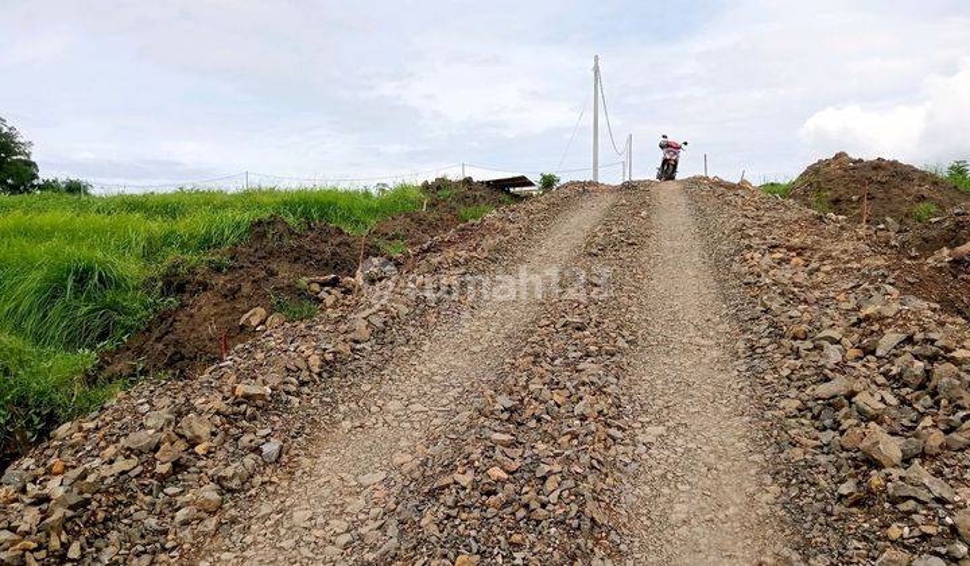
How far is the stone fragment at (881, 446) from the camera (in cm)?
390.0
